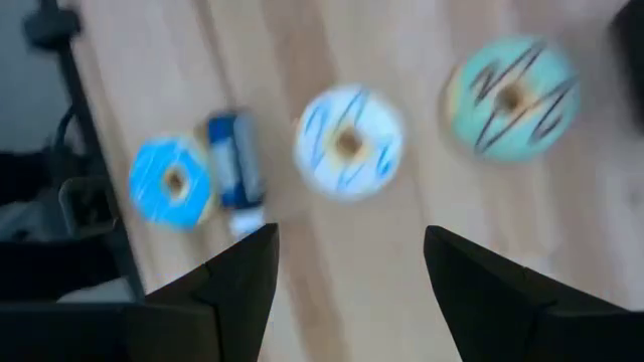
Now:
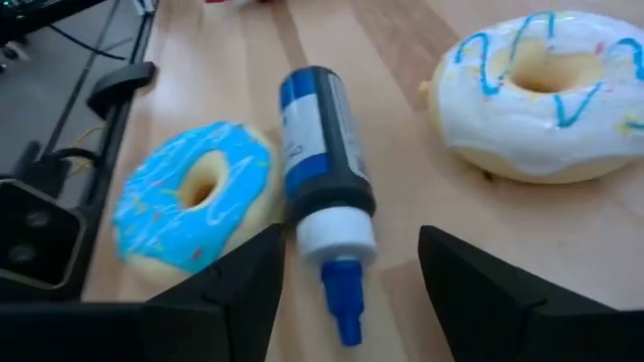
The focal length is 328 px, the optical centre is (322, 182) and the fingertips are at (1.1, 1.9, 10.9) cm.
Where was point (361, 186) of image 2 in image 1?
[257, 199]
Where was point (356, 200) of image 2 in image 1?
[255, 204]
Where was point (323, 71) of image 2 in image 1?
[234, 118]
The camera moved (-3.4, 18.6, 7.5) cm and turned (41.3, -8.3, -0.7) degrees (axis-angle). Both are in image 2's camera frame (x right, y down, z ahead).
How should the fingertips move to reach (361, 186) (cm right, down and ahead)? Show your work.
Same point in image 1: (257, 199)
Lens distortion: small
Without the rotation = (257, 199) rotated by (-41.3, 8.3, 0.7) degrees = (290, 497)
Disparity in y = 497 - 186 = 311 px
Pixels from centre = 497 - 182 = 315 px
Depth = (focal length × move down - pixels from centre × move ahead) / disparity = (328 × 18.6 - 315 × 7.5) / 311 = (6100.8 - 2362.5) / 311 = 3738.3 / 311 = 12.0 cm
Right of the camera = (x - centre x) × depth / focal length = (361 - 322) × 12.0 / 328 = 1.4 cm
Down from the camera = (y - centre y) × depth / focal length = (186 - 182) × 12.0 / 328 = 0.1 cm
Offset = (right, down, depth) - fingertips = (1.4, 0.1, 12.0) - (1.1, 1.9, 10.9) = (0.3, -1.8, 1.1) cm
Between the fingers? no
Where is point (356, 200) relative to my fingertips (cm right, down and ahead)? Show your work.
Same point in image 1: (255, 204)
Lens distortion: small
Without the rotation = (255, 204) rotated by (-41.3, 8.3, 0.7) degrees = (287, 506)
Disparity in y = 506 - 200 = 306 px
Pixels from centre = 506 - 182 = 324 px
Depth = (focal length × move down - pixels from centre × move ahead) / disparity = (328 × 18.6 - 324 × 7.5) / 306 = (6100.8 - 2430) / 306 = 3670.8 / 306 = 12.0 cm
Right of the camera = (x - centre x) × depth / focal length = (356 - 322) × 12.0 / 328 = 1.2 cm
Down from the camera = (y - centre y) × depth / focal length = (200 - 182) × 12.0 / 328 = 0.7 cm
Offset = (right, down, depth) - fingertips = (1.2, 0.7, 12.0) - (1.1, 1.9, 10.9) = (0.1, -1.2, 1.1) cm
Between the fingers? maybe
